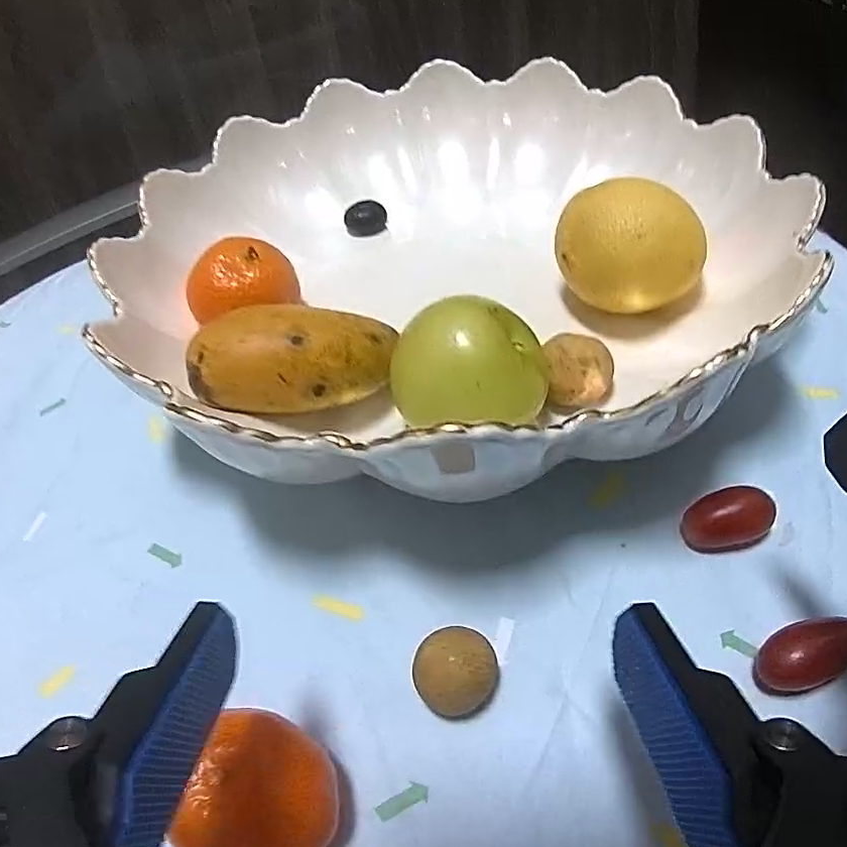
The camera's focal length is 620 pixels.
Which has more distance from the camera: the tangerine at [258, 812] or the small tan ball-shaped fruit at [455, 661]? The small tan ball-shaped fruit
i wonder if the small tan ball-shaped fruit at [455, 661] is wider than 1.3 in No
